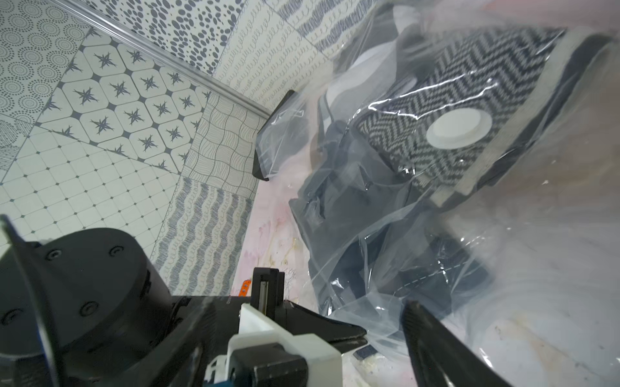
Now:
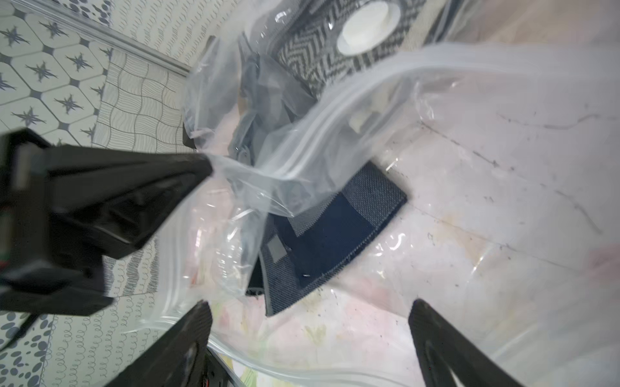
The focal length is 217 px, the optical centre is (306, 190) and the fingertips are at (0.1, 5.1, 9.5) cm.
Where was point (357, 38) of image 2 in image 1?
[447, 135]
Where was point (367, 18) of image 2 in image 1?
[456, 121]
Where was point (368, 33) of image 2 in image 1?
[456, 134]
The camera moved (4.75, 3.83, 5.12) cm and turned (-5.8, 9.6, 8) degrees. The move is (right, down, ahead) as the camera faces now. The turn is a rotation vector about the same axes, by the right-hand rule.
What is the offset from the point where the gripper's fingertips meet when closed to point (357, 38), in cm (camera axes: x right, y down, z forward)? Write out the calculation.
In image 1: (447, 135)
Lens distortion: small, but non-square pixels can throw off triangulation
Depth ≈ 19.0 cm
Right of the camera ≈ 4.4 cm
Down from the camera ≈ -12.4 cm
Offset = (right, down, depth) - fingertips = (4.4, -12.4, 19.0) - (0.1, 5.1, 9.5) = (4.3, -17.5, 9.5) cm
Between the fingers? no
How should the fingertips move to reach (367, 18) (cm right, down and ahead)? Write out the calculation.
In image 1: (456, 121)
Lens distortion: small, but non-square pixels can throw off triangulation
Depth ≈ 18.7 cm
Right of the camera ≈ 5.3 cm
Down from the camera ≈ -13.8 cm
Offset = (right, down, depth) - fingertips = (5.3, -13.8, 18.7) - (0.1, 5.1, 9.5) = (5.2, -18.9, 9.2) cm
Between the fingers? no
